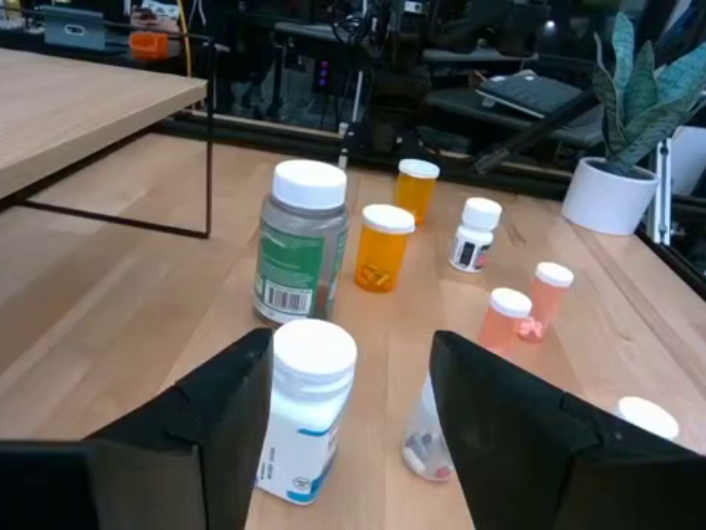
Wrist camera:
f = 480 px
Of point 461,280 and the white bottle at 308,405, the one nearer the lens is the white bottle at 308,405.
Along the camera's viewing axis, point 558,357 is 40.4 centimeters out.
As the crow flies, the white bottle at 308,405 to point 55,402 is 16.4 centimeters.
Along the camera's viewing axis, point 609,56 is 65.9 centimeters out.
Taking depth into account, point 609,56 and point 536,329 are 45.2 centimeters apart.
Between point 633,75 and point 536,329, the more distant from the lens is point 633,75.
